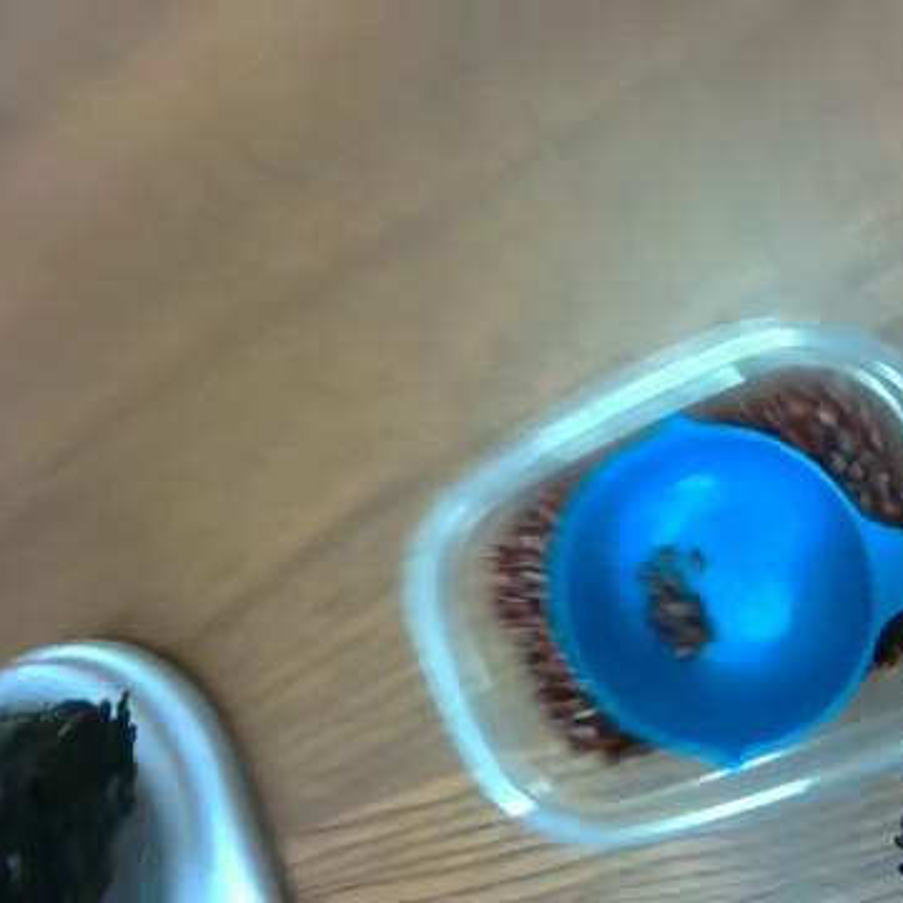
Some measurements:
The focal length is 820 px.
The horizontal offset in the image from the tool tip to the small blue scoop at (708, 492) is 2 in to the right.
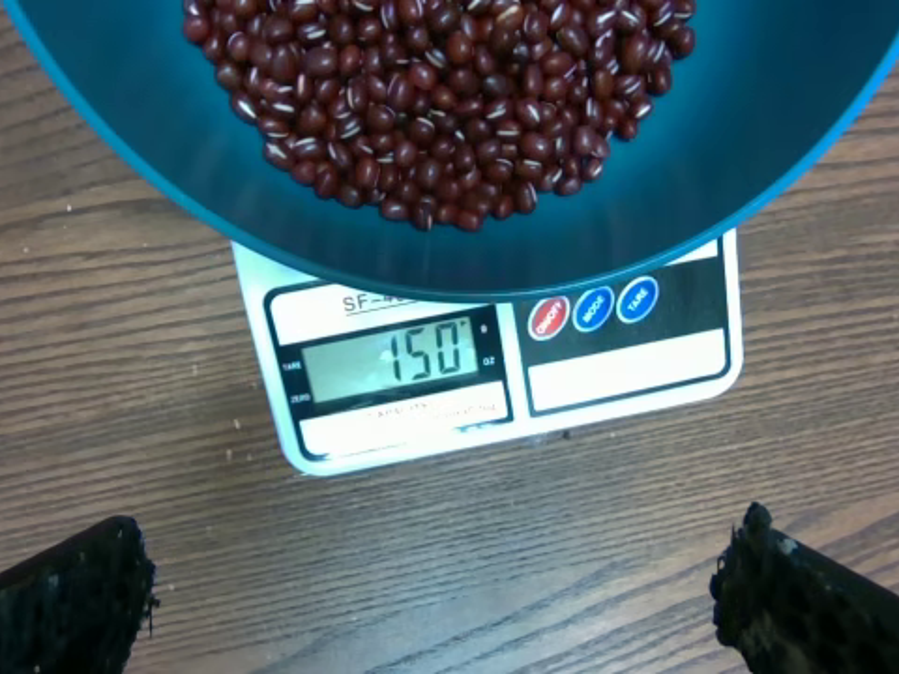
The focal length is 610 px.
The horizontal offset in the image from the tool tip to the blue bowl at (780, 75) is 3 in to the right.
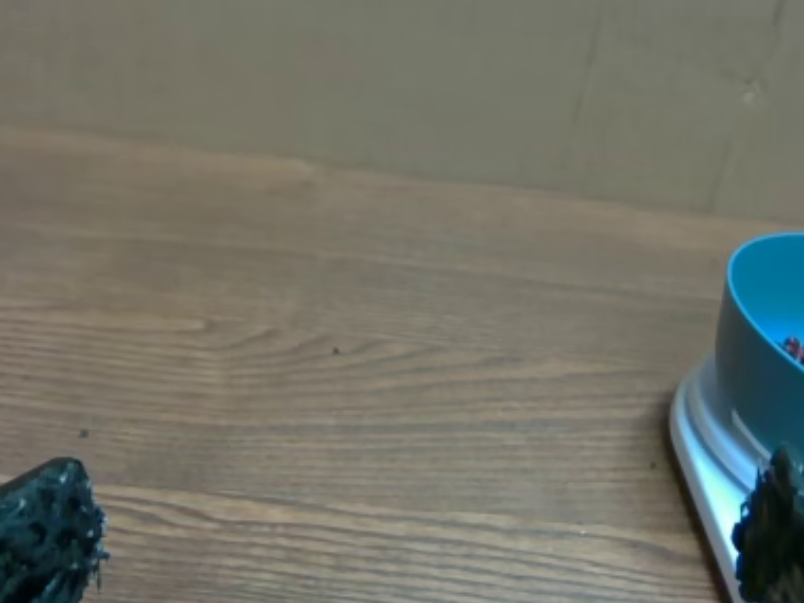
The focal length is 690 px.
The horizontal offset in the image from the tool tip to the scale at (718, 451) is 5 in to the right.
